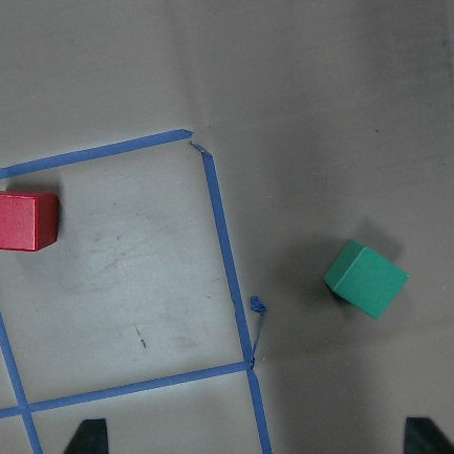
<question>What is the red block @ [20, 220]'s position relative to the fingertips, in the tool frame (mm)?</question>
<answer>189 mm left, 56 mm up and 267 mm forward</answer>
